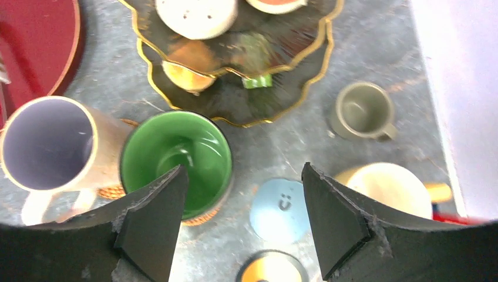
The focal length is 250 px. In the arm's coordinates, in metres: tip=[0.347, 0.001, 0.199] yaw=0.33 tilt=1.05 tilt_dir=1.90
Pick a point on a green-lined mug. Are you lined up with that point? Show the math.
Green-lined mug: pixel (177, 138)
Where the gripper would land if lowered straight down: (247, 178)
Error right in the picture ~ -0.086 m
Error up in the picture ~ 0.048 m
Picture right, in the arm's axes = (cos(yaw), sin(yaw)) = (cos(0.33), sin(0.33)) = (0.946, 0.324)
Picture up, in the arm's axes = (-sin(yaw), cos(yaw)) = (-0.324, 0.946)
Move = error right * picture right + error up * picture up = -0.086 * (0.946, 0.324) + 0.048 * (-0.324, 0.946) = (-0.097, 0.018) m
New position = tip + move = (0.347, 0.001) + (-0.097, 0.018) = (0.250, 0.019) m
Length of the move = sqrt((-0.097)**2 + 0.018**2) = 0.099 m
Lined up (within 0.02 m)? 0.099 >= 0.02, so no
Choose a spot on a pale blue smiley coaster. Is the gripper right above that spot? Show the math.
Pale blue smiley coaster: pixel (279, 218)
Where the gripper would land if lowered straight down: (247, 178)
Error right in the picture ~ 0.041 m
Error up in the picture ~ -0.052 m
Picture right, in the arm's axes = (cos(yaw), sin(yaw)) = (cos(0.33), sin(0.33)) = (0.946, 0.324)
Picture up, in the arm's axes = (-sin(yaw), cos(yaw)) = (-0.324, 0.946)
Move = error right * picture right + error up * picture up = 0.041 * (0.946, 0.324) + (-0.052) * (-0.324, 0.946) = (0.056, -0.036) m
New position = tip + move = (0.347, 0.001) + (0.056, -0.036) = (0.403, -0.035) m
Length of the move = sqrt(0.056**2 + (-0.036)**2) = 0.067 m
Lined up (within 0.02 m)? 0.067 >= 0.02, so no
